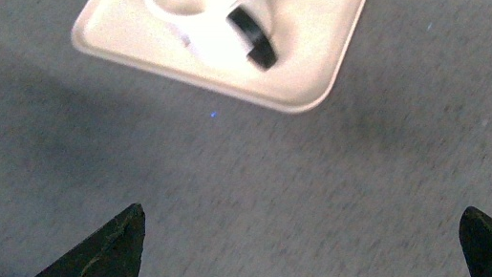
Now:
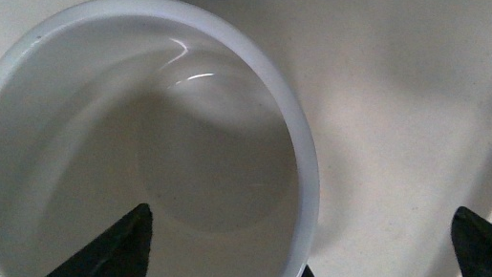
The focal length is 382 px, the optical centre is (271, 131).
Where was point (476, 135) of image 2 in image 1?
[341, 7]
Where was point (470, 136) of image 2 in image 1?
[338, 8]
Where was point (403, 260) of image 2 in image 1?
[313, 62]
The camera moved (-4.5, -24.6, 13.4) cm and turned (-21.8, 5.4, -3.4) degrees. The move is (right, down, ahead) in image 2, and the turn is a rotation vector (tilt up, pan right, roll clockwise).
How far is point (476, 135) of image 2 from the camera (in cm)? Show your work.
Match in image 1: (341, 7)
Lens distortion: small
With the camera's turn undone = (341, 7) rotated by (21.8, -5.4, 3.4) degrees = (329, -178)
Parallax in y = -178 - 135 = -313 px
Pixels from centre = -178 - 131 = -309 px
Depth = (focal length · move down - pixels from centre · move ahead) / parallax = (382 · (-24.6) - (-309) · 13.4) / (-313) = (-9397.2 - (-4140.6)) / (-313) = -5256.6 / (-313) = 16.8 cm
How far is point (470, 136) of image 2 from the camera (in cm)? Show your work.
Match in image 1: (338, 8)
Lens distortion: small
With the camera's turn undone = (338, 8) rotated by (21.8, -5.4, 3.4) degrees = (326, -177)
Parallax in y = -177 - 136 = -313 px
Pixels from centre = -177 - 131 = -308 px
Depth = (focal length · move down - pixels from centre · move ahead) / parallax = (382 · (-24.6) - (-308) · 13.4) / (-313) = (-9397.2 - (-4127.2)) / (-313) = -5270 / (-313) = 16.8 cm
